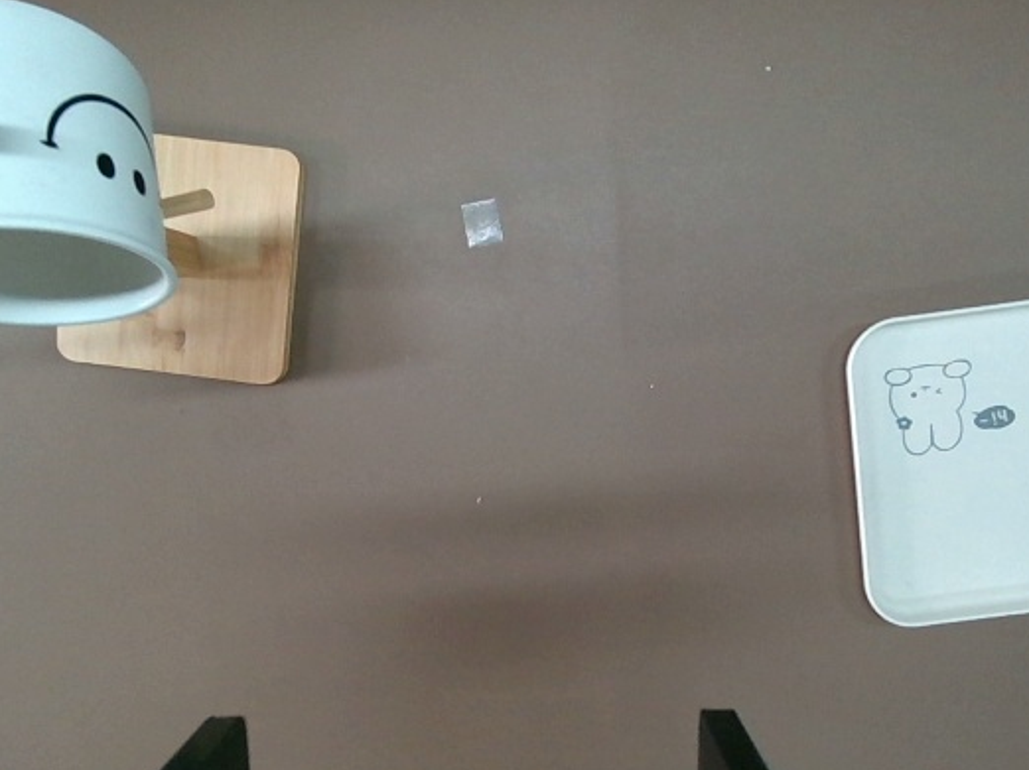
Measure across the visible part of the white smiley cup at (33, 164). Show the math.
Physical size ≈ 11.9 cm
Edge pixels: (33, 6), (33, 323)
Size in pixels = 323 − 6 = 317 px
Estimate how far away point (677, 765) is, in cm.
56.7
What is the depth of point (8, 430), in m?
0.550
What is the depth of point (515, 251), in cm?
52.7
